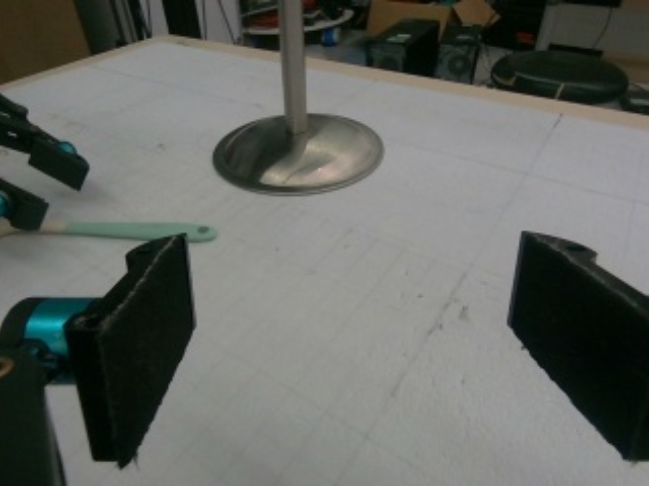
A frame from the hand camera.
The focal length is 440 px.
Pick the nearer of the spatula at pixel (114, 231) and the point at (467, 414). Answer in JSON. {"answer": "point at (467, 414)"}
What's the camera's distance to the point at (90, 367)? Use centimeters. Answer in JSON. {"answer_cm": 6}
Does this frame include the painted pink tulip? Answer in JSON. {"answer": false}
